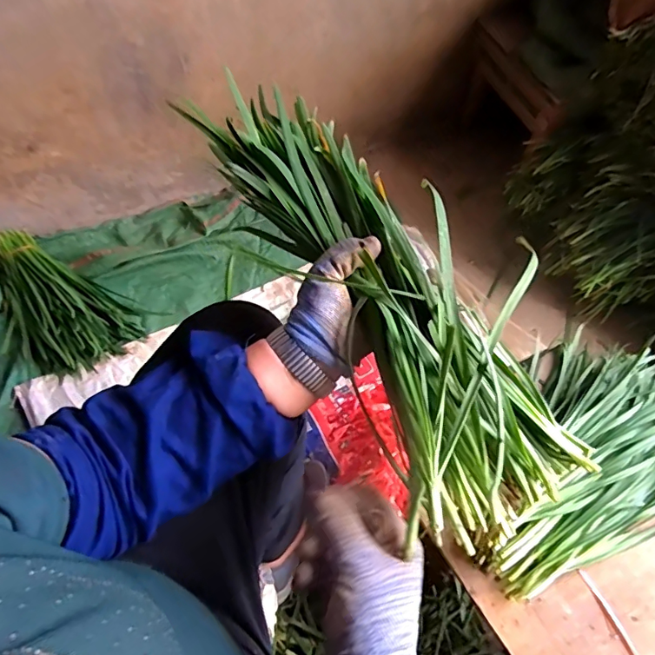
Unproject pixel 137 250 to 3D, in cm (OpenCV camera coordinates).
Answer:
(-42.6, -17.3, 108.7)

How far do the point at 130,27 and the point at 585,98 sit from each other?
34.89 inches

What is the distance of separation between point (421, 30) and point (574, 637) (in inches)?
47.19

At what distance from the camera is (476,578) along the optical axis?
57.9 centimetres

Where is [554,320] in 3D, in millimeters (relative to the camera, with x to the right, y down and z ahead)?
(516, -17, 1099)

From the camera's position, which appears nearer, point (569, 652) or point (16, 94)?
point (569, 652)

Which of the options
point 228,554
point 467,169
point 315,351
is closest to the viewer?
point 315,351

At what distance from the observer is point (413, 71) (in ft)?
4.007

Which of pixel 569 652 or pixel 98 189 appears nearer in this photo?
pixel 569 652

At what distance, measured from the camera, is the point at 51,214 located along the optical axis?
1.125 meters

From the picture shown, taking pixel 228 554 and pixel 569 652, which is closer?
pixel 228 554

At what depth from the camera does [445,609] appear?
0.759 meters

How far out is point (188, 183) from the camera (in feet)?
3.904

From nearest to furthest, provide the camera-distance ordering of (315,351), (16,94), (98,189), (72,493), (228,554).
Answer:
(72,493) → (315,351) → (228,554) → (16,94) → (98,189)

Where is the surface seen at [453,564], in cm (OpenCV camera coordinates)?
(15.3, 28.9, 59.1)

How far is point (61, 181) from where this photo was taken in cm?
104.6

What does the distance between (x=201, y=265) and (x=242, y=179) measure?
75.4cm

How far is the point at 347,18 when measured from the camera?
1.039 meters

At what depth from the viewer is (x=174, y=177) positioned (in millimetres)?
1180

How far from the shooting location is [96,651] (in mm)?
234

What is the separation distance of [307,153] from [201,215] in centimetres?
79.3

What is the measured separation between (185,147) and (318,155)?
80.3 centimetres

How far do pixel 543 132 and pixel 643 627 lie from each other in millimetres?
929
